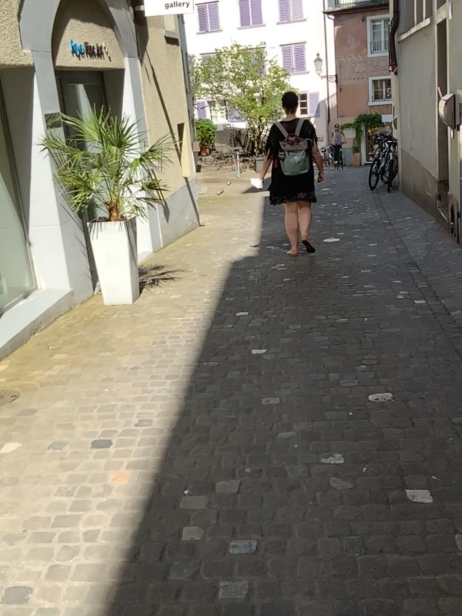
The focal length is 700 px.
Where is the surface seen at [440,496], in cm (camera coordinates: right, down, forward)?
(78, 70, 261)

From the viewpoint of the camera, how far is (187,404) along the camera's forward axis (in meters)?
3.61

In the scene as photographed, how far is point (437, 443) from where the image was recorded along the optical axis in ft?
9.83

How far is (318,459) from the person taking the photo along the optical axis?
294cm

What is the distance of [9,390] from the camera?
4.00 meters

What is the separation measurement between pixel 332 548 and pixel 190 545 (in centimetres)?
48

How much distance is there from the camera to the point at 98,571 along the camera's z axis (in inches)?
92.0

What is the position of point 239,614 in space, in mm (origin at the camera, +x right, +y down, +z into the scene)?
(28, 898, 2094)

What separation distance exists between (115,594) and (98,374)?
79.0 inches

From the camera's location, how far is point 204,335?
476 centimetres

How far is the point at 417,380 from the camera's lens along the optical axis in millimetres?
3697

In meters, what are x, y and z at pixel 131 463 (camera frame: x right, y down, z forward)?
(-0.42, 0.66, 3.03)

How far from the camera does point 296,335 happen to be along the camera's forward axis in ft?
15.2

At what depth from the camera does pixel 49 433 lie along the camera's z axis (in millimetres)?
3373
